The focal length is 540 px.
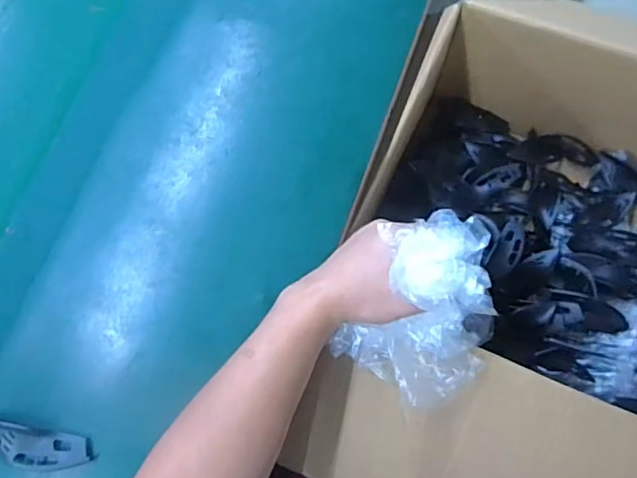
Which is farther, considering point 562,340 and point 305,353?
point 562,340

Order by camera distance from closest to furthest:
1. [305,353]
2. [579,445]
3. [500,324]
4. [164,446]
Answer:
[164,446]
[305,353]
[579,445]
[500,324]

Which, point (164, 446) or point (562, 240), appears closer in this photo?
point (164, 446)

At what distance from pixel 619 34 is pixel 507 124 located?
169mm

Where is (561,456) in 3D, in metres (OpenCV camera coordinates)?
(0.218, 0.196, 0.488)

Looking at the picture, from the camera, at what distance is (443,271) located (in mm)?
428

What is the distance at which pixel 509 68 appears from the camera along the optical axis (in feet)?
2.231

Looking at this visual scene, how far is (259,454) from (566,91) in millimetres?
568

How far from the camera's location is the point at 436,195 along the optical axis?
697 mm

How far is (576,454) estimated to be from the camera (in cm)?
48.5

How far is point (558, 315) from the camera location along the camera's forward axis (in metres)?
0.665

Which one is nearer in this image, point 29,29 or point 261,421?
point 261,421

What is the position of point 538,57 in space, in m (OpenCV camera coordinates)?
(0.256, -0.210, 0.647)

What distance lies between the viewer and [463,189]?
2.368 feet

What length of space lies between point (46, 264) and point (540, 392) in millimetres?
474

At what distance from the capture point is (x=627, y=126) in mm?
699

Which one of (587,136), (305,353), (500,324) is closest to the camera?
(305,353)

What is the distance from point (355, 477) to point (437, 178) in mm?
381

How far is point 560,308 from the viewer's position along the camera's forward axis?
663 mm

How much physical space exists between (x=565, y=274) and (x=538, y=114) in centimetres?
22.0

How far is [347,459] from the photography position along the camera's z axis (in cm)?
51.2

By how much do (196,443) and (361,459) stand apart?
0.607 feet

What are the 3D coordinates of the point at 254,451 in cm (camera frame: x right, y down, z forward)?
(-4.9, 16.4, 41.0)
